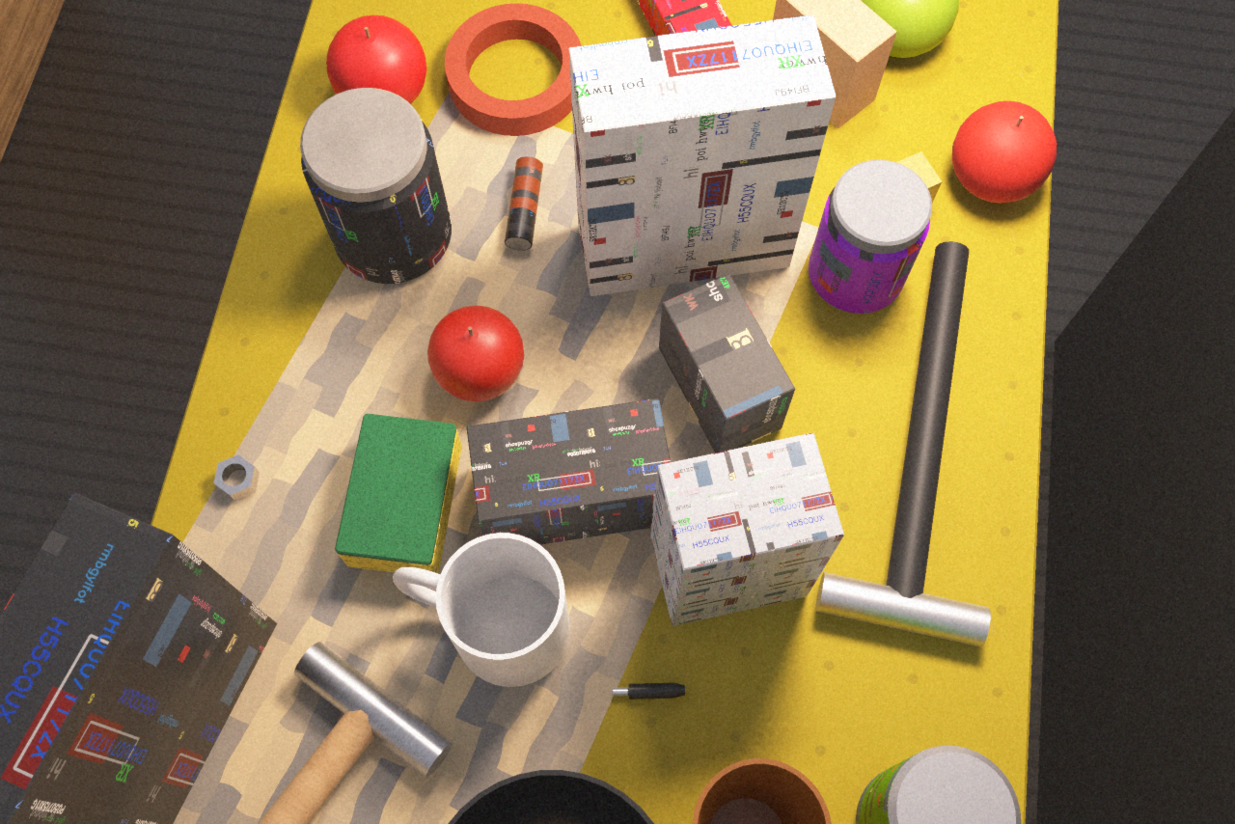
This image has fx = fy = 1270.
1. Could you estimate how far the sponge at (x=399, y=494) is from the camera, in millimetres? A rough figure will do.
842
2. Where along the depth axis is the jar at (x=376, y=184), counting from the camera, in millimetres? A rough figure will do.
826
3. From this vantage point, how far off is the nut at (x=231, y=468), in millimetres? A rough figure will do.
883
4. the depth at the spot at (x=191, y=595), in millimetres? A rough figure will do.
699
